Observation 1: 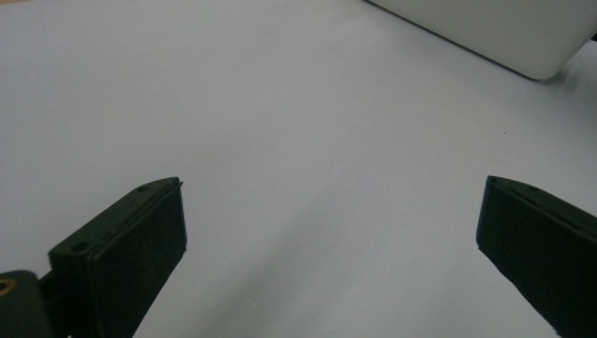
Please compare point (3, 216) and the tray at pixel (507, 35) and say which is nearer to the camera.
Going with point (3, 216).
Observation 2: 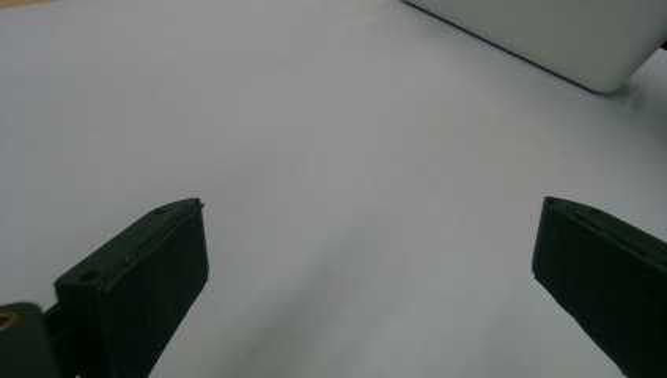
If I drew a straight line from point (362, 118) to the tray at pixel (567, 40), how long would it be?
231 mm
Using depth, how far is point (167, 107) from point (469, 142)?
My estimate is 214 mm.
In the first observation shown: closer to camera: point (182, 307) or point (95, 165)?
Point (182, 307), by the look of it.
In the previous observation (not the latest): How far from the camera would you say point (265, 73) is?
About 265 mm from the camera.
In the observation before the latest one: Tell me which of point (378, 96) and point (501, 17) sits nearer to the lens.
Point (378, 96) is the nearer one.
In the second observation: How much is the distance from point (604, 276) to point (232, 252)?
143 mm
